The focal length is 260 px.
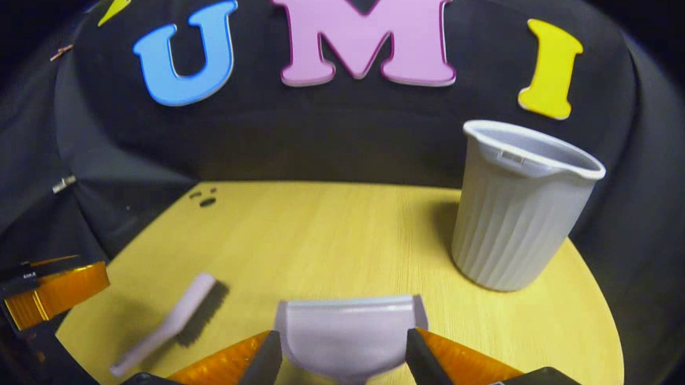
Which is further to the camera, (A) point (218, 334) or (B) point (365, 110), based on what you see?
(B) point (365, 110)

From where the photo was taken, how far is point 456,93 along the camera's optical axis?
0.423 metres

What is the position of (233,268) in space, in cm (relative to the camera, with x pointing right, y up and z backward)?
(-20.8, -15.8, -42.8)

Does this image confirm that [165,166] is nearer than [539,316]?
No

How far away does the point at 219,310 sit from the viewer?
0.339 metres

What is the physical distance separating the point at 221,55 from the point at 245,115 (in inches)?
6.80

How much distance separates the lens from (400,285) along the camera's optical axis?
380 millimetres

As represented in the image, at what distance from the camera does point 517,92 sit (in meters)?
0.387

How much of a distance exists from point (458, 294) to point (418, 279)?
0.251 feet

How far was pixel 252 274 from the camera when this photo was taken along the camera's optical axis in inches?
16.29

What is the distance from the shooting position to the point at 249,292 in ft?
1.235

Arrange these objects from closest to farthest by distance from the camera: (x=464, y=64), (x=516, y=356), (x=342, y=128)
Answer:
(x=516, y=356) → (x=464, y=64) → (x=342, y=128)

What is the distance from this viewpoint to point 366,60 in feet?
1.309

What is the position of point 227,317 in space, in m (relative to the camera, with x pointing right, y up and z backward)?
(-0.186, -0.219, -0.326)

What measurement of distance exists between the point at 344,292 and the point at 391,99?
0.409 meters

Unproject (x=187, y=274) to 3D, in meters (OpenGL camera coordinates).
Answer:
(-0.315, -0.176, -0.413)

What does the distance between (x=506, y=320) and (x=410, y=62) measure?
20.35 inches

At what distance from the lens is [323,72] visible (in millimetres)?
428

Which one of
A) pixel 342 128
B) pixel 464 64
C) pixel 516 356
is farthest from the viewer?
pixel 342 128

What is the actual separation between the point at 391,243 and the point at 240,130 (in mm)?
440

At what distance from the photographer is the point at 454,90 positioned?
16.49 inches

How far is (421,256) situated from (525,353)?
0.282 m

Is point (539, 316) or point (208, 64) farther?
point (208, 64)
